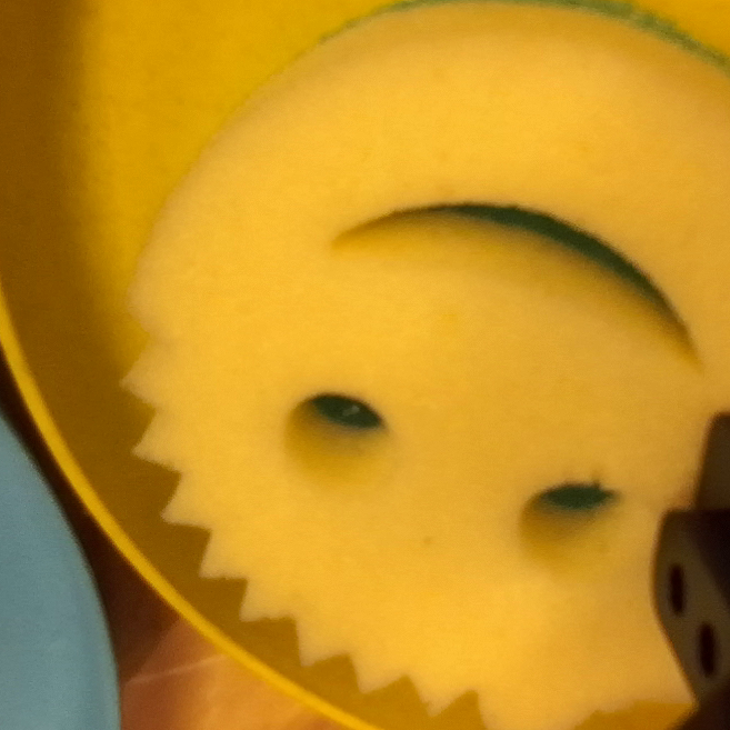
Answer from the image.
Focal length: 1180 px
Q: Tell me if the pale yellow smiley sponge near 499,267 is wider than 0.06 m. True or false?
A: True.
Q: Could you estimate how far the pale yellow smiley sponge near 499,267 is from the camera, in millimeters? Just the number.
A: 149
